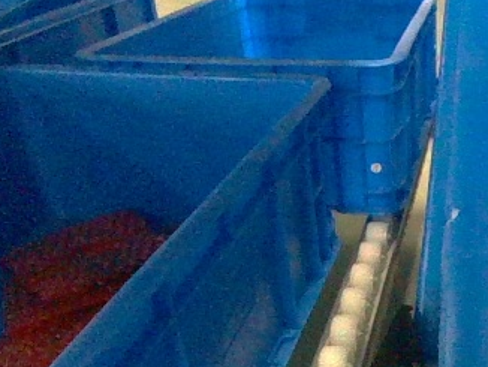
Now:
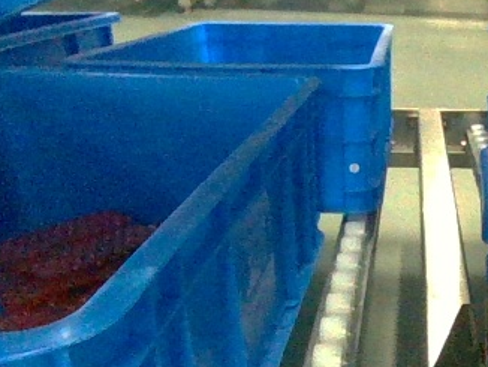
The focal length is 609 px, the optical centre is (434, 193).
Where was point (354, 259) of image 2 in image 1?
[370, 270]
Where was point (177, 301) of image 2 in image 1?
out of view
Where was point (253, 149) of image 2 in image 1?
[212, 210]
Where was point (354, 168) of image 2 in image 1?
[375, 168]
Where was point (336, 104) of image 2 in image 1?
[355, 101]
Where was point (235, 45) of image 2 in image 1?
[276, 11]
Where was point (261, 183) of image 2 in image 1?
[231, 237]
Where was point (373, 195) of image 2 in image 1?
[397, 195]
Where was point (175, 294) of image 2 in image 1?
out of view
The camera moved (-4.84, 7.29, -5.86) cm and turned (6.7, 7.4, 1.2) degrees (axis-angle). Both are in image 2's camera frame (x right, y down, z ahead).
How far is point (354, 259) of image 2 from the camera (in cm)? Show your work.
Match in image 1: (370, 270)
Lens distortion: small
With the camera's turn undone = (370, 270) rotated by (-6.7, -7.4, -1.2) degrees = (289, 349)
Shift in y = 349 - 259 = 90 px
Pixels from centre = 349 - 193 = 156 px
Depth = (focal length · move down - pixels from centre · move ahead) / shift = (609 · 7.29 - 156 · (-5.86)) / 90 = (4439.61 - (-914.16)) / 90 = 5353.77 / 90 = 59.5 cm
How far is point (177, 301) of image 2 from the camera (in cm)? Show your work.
Match in image 1: out of view, so can't triangulate
Depth by eye ≈ 24.8 cm
